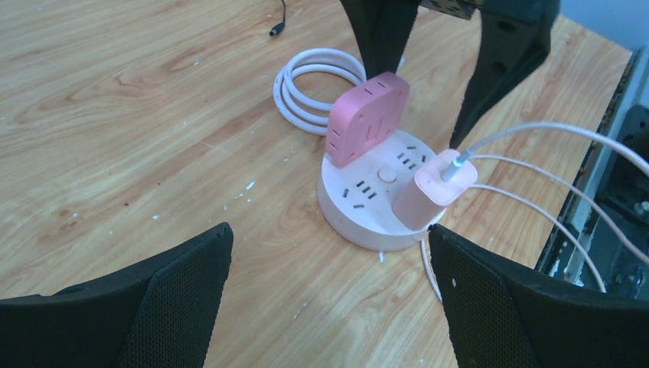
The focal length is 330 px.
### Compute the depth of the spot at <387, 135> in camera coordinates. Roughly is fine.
around 26 centimetres

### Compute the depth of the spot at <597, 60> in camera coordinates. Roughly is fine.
around 47 centimetres

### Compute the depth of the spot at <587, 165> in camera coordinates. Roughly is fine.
around 35 centimetres

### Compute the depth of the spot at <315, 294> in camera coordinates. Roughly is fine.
around 22 centimetres

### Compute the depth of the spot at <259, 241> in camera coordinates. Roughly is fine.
around 24 centimetres

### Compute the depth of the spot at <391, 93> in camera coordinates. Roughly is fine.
around 22 centimetres

